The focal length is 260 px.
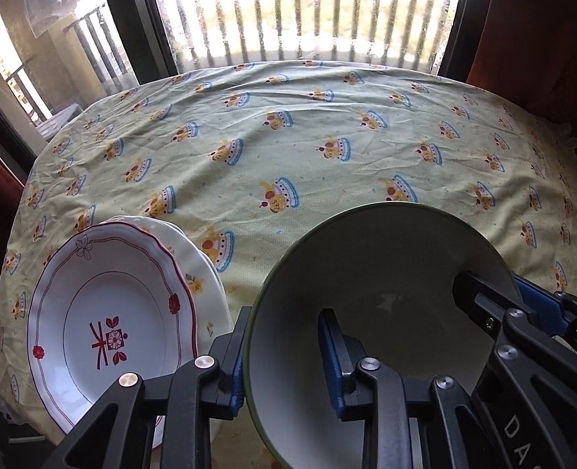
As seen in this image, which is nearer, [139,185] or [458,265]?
[458,265]

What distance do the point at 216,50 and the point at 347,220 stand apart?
7.190 ft

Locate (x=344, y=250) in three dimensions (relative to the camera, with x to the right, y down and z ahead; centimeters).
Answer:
(2.4, 0.7, 10.5)

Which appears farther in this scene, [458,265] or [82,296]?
[82,296]

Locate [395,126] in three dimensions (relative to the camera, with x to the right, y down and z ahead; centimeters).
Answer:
(13.4, -13.8, 28.3)

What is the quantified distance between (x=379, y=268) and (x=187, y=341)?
0.110m

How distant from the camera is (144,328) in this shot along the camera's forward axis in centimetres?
15.4

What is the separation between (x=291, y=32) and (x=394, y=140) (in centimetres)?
188.4

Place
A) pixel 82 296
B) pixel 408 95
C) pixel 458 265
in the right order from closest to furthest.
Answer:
1. pixel 458 265
2. pixel 82 296
3. pixel 408 95

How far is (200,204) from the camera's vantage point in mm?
230

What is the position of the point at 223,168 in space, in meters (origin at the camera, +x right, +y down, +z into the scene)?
(-0.067, -0.068, 0.251)

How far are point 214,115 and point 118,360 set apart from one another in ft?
0.983

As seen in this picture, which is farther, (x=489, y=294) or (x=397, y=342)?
(x=397, y=342)

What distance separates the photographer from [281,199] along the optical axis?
232mm

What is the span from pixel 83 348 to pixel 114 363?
0.038 meters

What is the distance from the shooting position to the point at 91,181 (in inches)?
10.46

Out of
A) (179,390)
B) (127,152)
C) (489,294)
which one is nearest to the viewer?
(179,390)

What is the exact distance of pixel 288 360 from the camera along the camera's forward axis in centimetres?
9.0

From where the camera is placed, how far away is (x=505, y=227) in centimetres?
21.0

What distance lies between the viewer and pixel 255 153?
10.35 inches

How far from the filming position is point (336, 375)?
0.067 metres

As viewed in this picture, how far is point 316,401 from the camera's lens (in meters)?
0.090

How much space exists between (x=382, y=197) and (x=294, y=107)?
16.5cm
